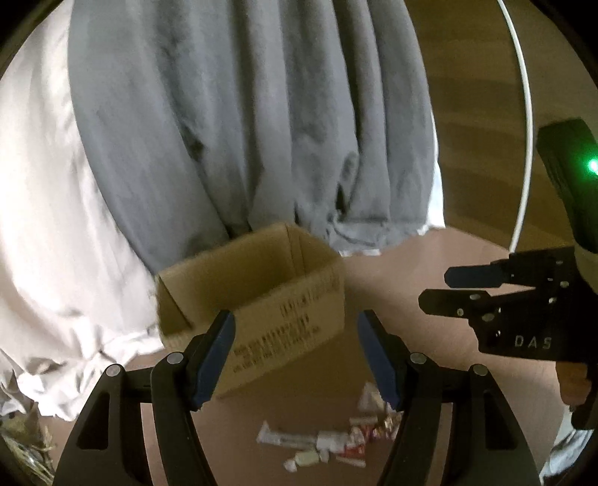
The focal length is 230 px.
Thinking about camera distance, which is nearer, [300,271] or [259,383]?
[259,383]

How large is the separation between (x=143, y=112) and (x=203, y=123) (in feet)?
0.291

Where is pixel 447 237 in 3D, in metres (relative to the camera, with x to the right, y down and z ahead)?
(0.408, -0.041, 0.526)

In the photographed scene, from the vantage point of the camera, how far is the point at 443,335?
297 millimetres

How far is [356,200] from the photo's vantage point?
0.480m

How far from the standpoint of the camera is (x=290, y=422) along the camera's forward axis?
0.770 ft

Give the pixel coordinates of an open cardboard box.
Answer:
[262,295]

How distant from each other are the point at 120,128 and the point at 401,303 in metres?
0.529

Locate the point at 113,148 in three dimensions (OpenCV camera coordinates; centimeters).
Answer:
(-25.9, -14.9, 22.4)

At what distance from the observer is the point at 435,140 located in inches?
17.80

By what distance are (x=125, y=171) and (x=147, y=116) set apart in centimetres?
8.9

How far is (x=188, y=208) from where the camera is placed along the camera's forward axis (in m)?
0.307

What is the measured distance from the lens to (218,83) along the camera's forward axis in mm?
242

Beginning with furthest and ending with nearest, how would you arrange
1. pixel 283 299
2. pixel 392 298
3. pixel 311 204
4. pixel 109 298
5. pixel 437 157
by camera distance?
1. pixel 437 157
2. pixel 311 204
3. pixel 392 298
4. pixel 109 298
5. pixel 283 299

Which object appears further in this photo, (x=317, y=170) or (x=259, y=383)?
(x=317, y=170)

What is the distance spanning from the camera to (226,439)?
21.6 centimetres

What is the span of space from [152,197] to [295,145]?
0.279 meters

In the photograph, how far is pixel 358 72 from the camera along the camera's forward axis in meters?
0.317
